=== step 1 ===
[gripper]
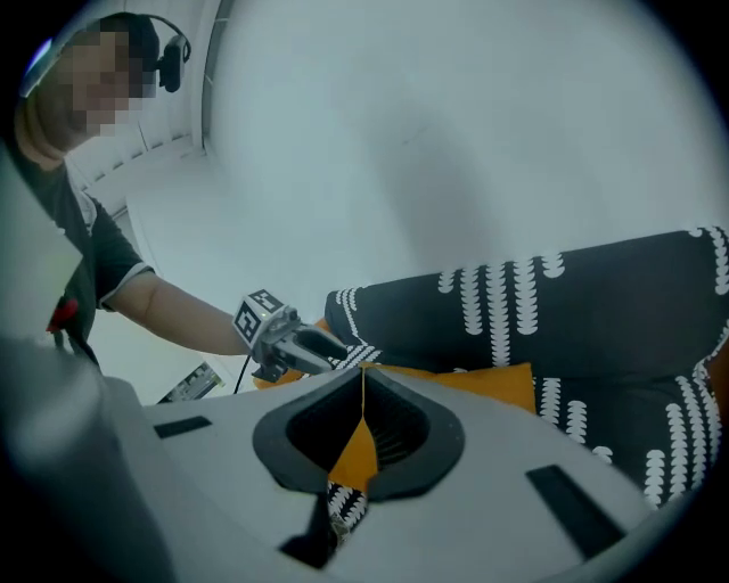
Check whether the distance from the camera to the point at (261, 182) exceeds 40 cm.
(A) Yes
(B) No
A
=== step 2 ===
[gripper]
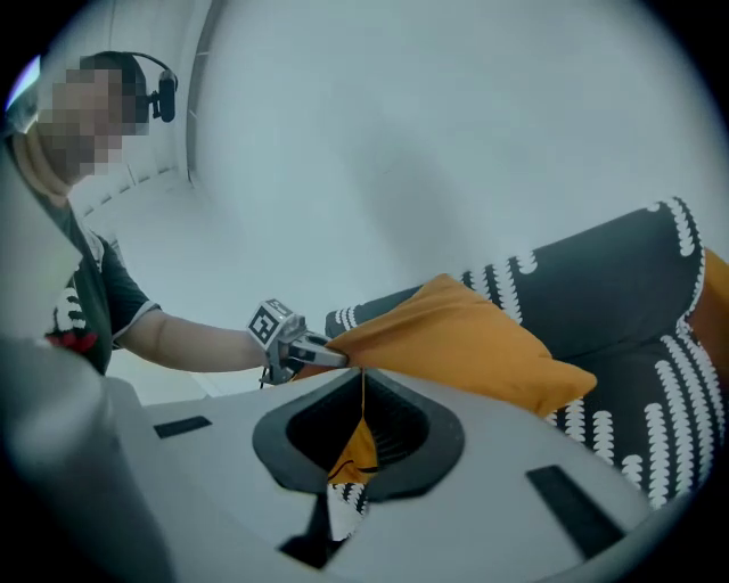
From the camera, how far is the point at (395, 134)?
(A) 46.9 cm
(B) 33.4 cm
B
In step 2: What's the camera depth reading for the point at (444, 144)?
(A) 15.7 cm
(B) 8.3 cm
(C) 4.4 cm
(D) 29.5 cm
D
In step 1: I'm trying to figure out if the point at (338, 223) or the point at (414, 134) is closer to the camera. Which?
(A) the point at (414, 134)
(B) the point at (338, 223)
A
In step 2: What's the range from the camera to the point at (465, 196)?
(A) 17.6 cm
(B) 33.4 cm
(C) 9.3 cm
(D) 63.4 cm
B
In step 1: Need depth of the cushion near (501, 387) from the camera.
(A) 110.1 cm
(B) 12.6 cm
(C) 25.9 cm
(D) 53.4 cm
C
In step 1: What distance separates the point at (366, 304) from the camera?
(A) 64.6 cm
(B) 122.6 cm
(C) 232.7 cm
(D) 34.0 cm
A
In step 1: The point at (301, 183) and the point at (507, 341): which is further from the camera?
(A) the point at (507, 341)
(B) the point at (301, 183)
B
